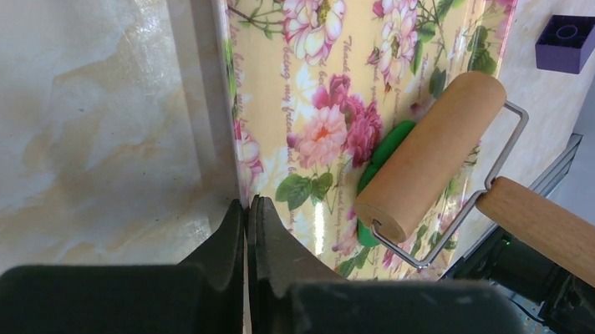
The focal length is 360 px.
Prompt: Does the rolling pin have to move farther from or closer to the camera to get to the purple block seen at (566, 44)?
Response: Farther

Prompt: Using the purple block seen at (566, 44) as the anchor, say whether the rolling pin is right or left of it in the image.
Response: Left

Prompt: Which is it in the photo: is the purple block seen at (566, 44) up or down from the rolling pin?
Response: Up

